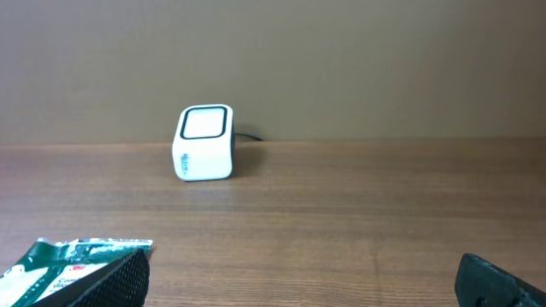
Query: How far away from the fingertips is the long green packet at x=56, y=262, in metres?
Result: Around 0.384m to the long green packet at x=56, y=262.
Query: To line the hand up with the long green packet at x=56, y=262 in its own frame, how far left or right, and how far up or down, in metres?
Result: Go 0.274m left and 0.187m down.
